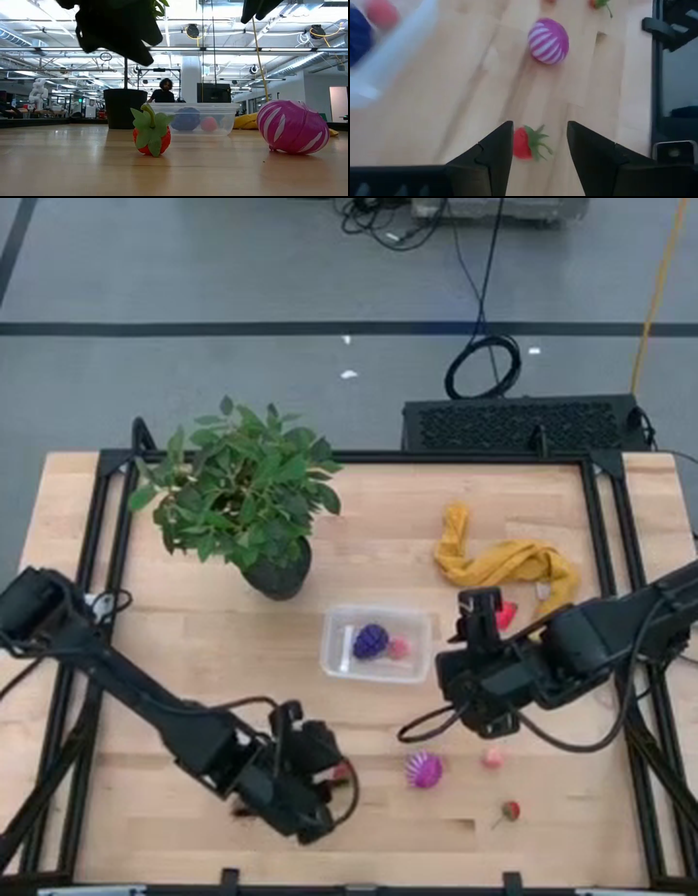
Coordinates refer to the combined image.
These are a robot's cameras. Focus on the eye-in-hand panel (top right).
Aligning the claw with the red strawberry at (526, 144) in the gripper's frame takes 9 millimeters to the left and 43 millimeters down.
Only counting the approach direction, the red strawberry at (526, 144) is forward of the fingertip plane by 48 millimeters.
